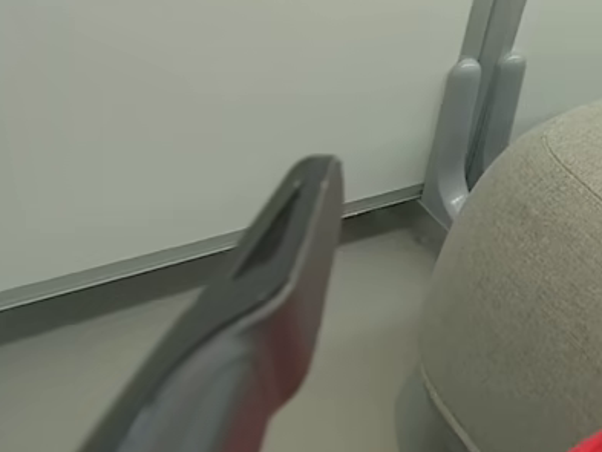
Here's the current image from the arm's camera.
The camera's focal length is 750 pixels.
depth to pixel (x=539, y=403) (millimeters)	455
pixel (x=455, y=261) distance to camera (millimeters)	526
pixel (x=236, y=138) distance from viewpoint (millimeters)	675
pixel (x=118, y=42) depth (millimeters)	571
